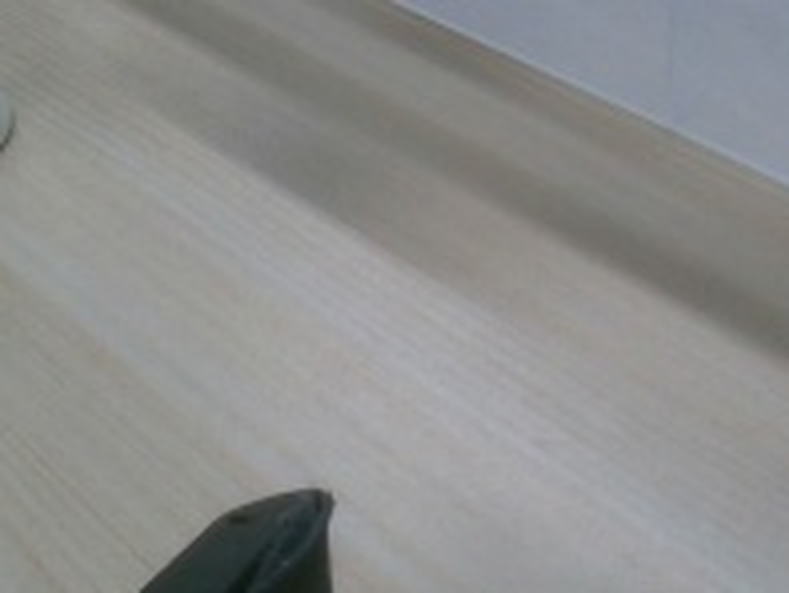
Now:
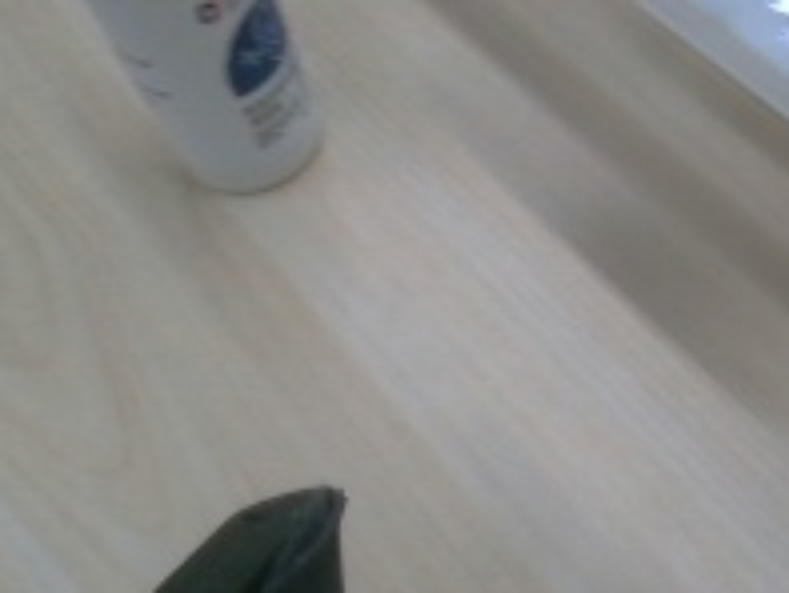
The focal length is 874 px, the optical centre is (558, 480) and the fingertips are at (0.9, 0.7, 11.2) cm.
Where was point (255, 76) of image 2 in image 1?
out of view
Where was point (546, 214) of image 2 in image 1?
[231, 147]
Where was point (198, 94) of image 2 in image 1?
out of view
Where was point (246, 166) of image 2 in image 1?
out of view
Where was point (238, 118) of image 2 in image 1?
out of view
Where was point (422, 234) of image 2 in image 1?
[115, 185]
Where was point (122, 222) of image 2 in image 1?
out of view
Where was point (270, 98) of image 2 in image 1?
out of view
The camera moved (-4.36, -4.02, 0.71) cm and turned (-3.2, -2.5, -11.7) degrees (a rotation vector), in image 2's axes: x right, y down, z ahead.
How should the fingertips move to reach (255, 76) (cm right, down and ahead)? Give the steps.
In image 1: out of view, so can't triangulate
Depth ≈ 15.9 cm
Right of the camera = (x − centre x) × depth / focal length = (255 − 558) × 15.9 / 874 = -5.5 cm
Down from the camera = (y − centre y) × depth / focal length = (76 − 480) × 15.9 / 874 = -7.3 cm
From the fingertips = (right, down, depth) − fingertips = (-5.5, -7.3, 15.9) − (0.9, 0.7, 11.2) = (-6.4, -8.0, 4.7) cm
Would the fingertips close on that exact spot? no
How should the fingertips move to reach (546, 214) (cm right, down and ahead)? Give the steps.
In image 1: (231, 147)
Lens distortion: small
With the camera's turn undone = (231, 147) rotated by (3.2, 2.5, 11.7) degrees = (346, 38)
Disparity in x = 346 − 546 = -200 px
Pixels from centre = 346 − 558 = -212 px
Depth = (focal length × move right − pixels from centre × move ahead) / disparity = (874 × (-4.36) − (-212) × 0.71) / (-200) = (-3810.64 − (-150.52)) / (-200) = -3660.12 / (-200) = 18.3 cm
Right of the camera = (x − centre x) × depth / focal length = (546 − 558) × 18.3 / 874 = -0.3 cm
Down from the camera = (y − centre y) × depth / focal length = (214 − 480) × 18.3 / 874 = -5.6 cm
From the fingertips = (right, down, depth) − fingertips = (-0.3, -5.6, 18.3) − (0.9, 0.7, 11.2) = (-1.2, -6.3, 7.1) cm
Would the fingertips close on that exact spot? no
